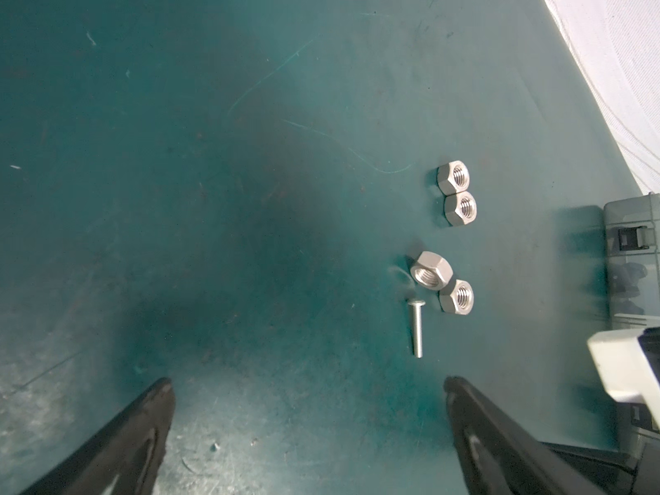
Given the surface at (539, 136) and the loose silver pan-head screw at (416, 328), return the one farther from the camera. the surface at (539, 136)
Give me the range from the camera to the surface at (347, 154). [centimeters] 18.2cm
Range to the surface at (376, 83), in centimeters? 20.1cm
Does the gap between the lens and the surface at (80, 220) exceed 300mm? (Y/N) N
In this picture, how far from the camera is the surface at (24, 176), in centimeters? 9.9cm
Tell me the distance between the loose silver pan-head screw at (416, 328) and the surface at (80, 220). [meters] 0.195m
